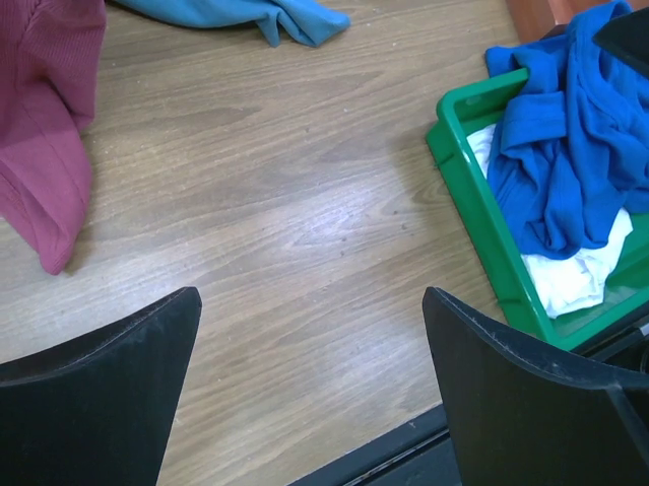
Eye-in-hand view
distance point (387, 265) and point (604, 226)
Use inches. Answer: 9.2 inches
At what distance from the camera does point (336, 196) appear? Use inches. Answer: 14.7 inches
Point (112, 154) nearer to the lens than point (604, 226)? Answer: yes
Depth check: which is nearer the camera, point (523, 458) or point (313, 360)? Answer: point (523, 458)
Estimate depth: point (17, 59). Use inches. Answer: 9.6 inches
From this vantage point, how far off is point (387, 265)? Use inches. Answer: 14.7 inches
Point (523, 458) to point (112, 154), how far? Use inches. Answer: 13.9 inches
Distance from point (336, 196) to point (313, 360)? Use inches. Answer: 5.9 inches
